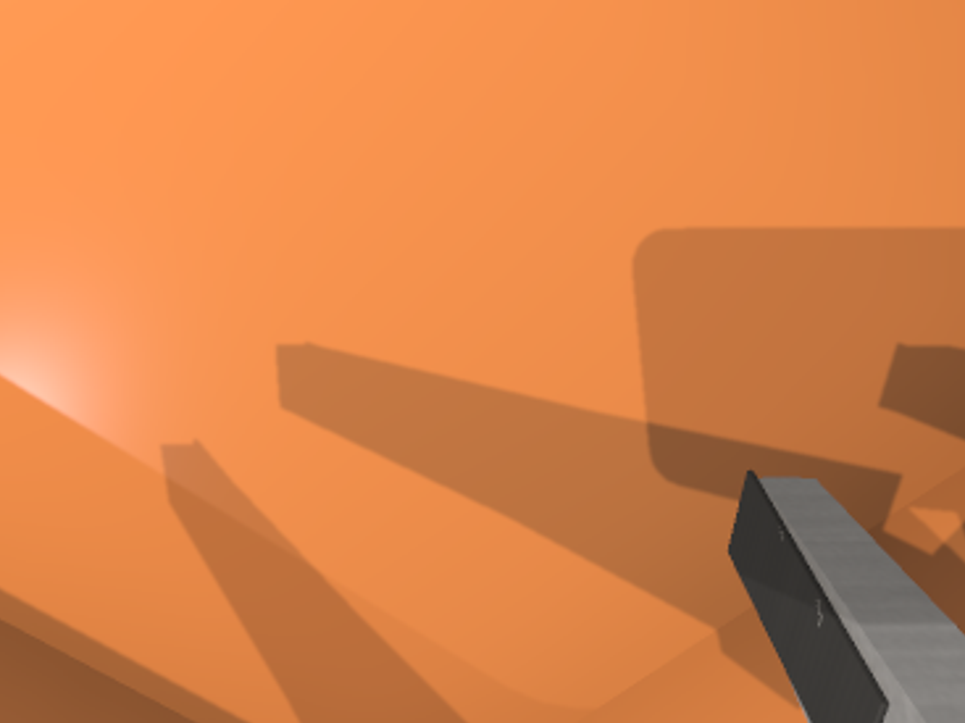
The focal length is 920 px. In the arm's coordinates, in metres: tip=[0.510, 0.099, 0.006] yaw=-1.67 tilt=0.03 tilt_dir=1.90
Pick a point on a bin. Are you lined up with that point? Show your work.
Bin: at (358, 232)
Where the gripper would land: (341, 285)
Gap right in the image ≈ 0.003 m
Gap up in the image ≈ 0.010 m
Image right, in the arm's axes = (cos(yaw), sin(yaw)) = (cos(-1.67), sin(-1.67)) = (-0.099, -0.995)
Image up, in the arm's axes = (-sin(yaw), cos(yaw)) = (0.995, -0.099)
Move = gap right × image right + gap up × image up = 0.003 × (-0.099, -0.995) + 0.010 × (0.995, -0.099) = (0.010, -0.004) m
Target = tip + move = (0.510, 0.099) + (0.010, -0.004) = (0.520, 0.095) m
Distance to move = √(0.010² + (-0.004)²) = 0.011 m
Lined up (within 0.02 m)? 0.011 < 0.02, so yes
